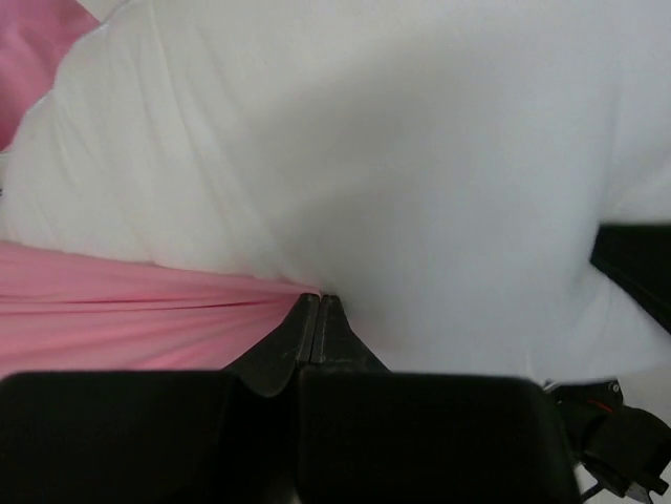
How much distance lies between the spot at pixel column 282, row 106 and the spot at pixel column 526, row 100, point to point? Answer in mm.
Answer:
80
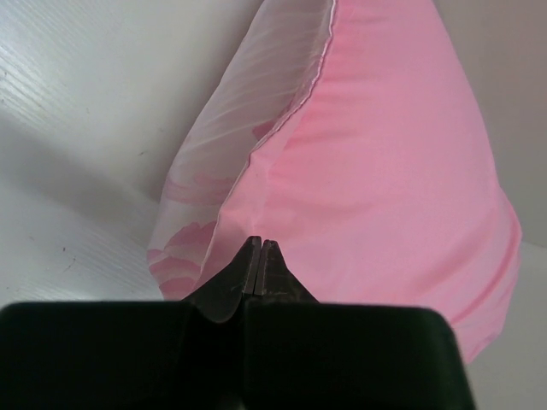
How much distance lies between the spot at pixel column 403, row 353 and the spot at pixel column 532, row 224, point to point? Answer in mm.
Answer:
977
